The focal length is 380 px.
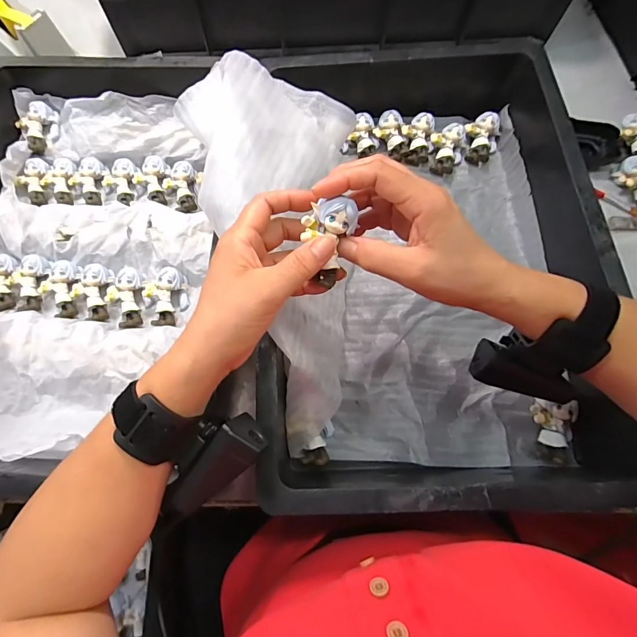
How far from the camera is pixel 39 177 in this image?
0.415 meters

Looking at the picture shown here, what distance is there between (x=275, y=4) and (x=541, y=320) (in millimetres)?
457

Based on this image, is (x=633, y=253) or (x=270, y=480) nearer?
(x=270, y=480)

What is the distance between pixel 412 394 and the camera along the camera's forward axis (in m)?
0.375

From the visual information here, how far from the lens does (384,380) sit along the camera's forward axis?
1.247ft

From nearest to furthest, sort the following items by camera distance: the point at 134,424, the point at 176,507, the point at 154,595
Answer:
the point at 134,424 < the point at 176,507 < the point at 154,595

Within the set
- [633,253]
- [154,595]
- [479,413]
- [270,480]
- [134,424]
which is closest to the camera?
[134,424]

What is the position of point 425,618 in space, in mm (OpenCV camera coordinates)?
(58, 165, 228)

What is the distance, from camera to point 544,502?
0.946ft

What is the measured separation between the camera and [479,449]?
37.3 centimetres

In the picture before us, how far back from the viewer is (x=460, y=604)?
0.755 feet

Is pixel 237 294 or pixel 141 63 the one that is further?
pixel 141 63

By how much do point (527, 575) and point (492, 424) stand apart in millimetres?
165

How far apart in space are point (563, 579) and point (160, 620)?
536 mm

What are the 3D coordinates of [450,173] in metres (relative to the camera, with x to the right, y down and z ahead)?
(0.155, -0.174, 0.460)

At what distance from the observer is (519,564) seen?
0.774 ft

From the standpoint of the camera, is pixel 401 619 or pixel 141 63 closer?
pixel 401 619

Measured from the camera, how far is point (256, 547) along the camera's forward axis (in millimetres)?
419

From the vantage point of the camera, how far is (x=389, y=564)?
26.4cm

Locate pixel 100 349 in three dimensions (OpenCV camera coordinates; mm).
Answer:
(-209, 29, 351)

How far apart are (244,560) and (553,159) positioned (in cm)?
52.0

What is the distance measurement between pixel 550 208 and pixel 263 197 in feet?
1.012

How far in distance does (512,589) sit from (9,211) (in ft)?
1.757
